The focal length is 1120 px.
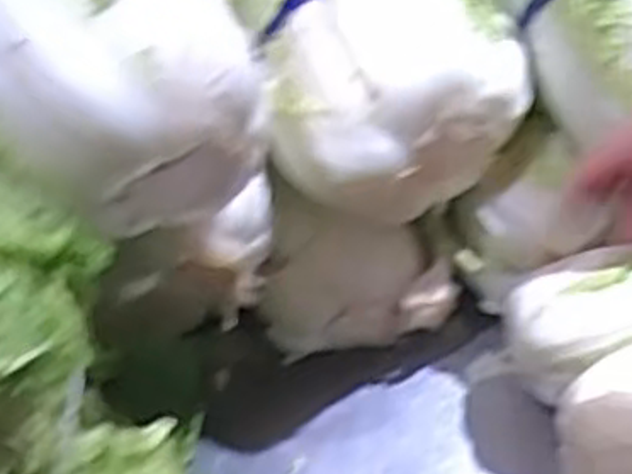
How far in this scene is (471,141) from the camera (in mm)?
667

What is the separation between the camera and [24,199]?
54.8cm

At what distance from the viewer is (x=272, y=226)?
689mm

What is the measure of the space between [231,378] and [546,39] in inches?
12.62

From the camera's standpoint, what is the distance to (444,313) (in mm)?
762

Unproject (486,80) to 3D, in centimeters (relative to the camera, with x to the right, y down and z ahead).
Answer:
(10.1, -9.2, 65.4)

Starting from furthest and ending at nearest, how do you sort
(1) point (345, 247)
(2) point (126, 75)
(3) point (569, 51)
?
(1) point (345, 247), (3) point (569, 51), (2) point (126, 75)

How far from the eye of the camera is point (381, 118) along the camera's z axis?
2.072 feet

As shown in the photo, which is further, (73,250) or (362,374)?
(362,374)

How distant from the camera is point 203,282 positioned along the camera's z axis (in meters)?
0.68

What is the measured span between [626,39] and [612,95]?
0.109 feet

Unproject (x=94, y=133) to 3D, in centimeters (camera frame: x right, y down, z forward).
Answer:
(-9.8, -4.6, 50.6)

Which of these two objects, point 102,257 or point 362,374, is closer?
point 102,257

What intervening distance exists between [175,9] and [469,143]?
0.22 metres

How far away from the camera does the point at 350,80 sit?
2.082 ft

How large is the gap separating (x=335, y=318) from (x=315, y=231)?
65 mm

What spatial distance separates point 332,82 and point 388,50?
3.7 centimetres

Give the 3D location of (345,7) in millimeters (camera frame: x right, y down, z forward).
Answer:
(17, -133, 650)

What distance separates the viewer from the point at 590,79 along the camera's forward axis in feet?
2.12

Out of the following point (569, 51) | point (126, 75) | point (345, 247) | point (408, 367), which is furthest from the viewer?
point (408, 367)

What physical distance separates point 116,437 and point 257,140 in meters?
0.17

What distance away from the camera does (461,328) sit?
0.78 m
